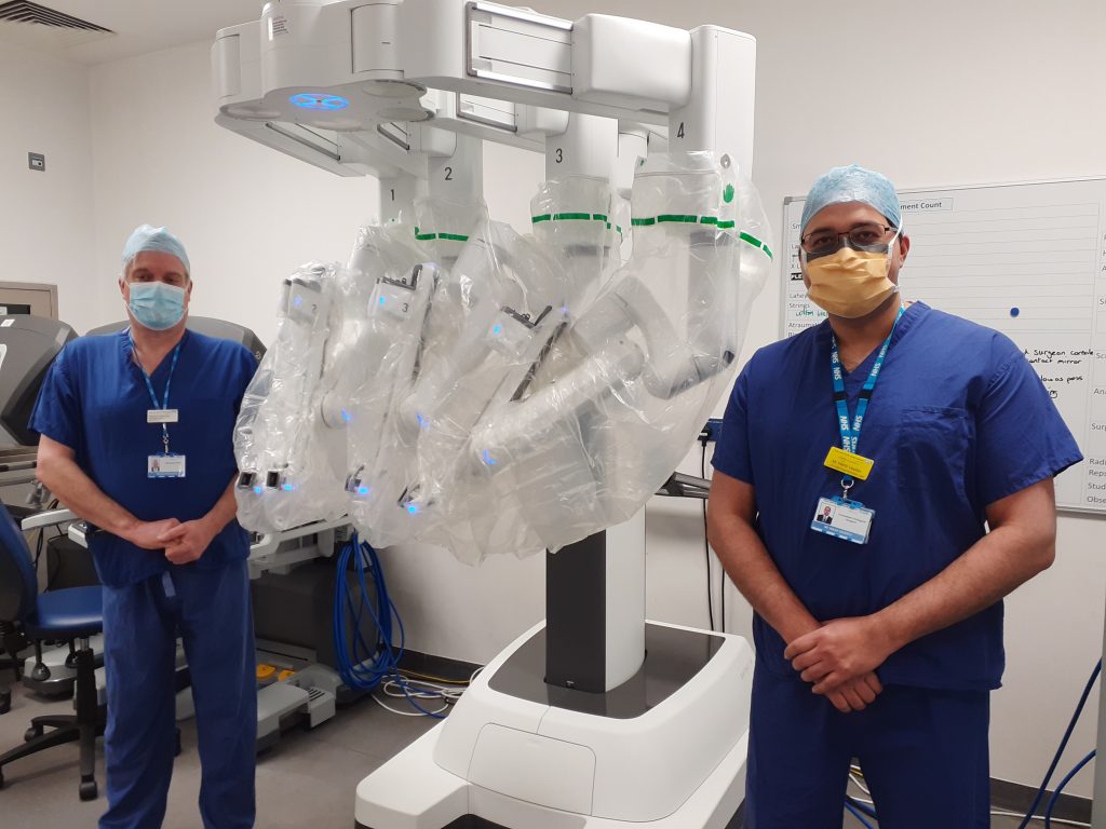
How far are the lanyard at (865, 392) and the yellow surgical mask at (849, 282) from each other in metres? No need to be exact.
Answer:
Roughly 0.2 m.
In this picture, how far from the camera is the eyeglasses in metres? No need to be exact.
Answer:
Looks like 1.8 m.
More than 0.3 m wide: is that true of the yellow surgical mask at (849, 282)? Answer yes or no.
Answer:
No
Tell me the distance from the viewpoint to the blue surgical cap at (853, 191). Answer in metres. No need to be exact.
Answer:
The blue surgical cap at (853, 191) sits about 1.8 m away.
